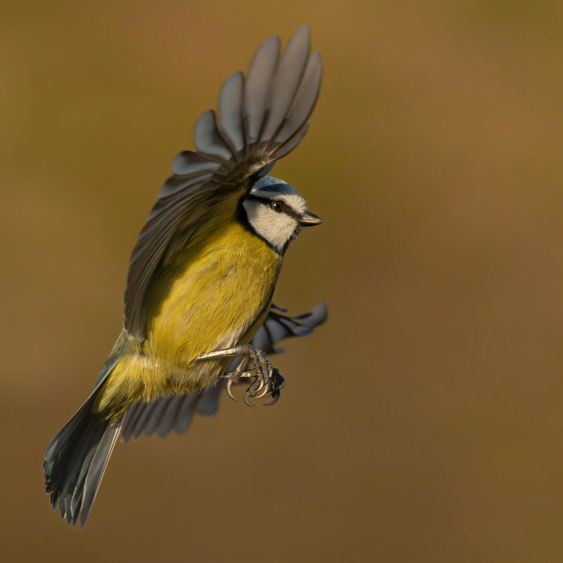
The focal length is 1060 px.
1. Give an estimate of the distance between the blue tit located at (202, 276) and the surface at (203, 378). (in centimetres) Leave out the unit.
3.4
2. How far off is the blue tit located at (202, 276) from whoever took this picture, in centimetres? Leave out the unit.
29.6
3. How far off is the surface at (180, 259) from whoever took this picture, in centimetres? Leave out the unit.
29.6
